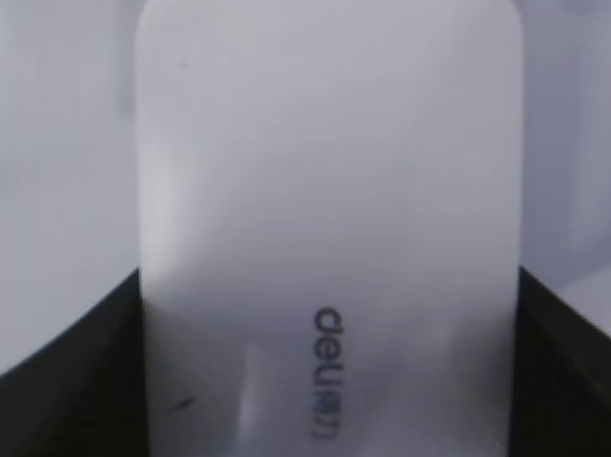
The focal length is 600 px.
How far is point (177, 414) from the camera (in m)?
0.098
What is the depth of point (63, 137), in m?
0.125
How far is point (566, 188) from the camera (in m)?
0.120
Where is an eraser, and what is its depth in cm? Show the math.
Pixel: (329, 205)
Edges: (140, 218), (519, 218)
Apparent span = 519 - 140 = 379 px
True span ≈ 6.0 cm
Depth = focal length · true span / apparent span = 600 · 6.0 / 379 = 9.5 cm
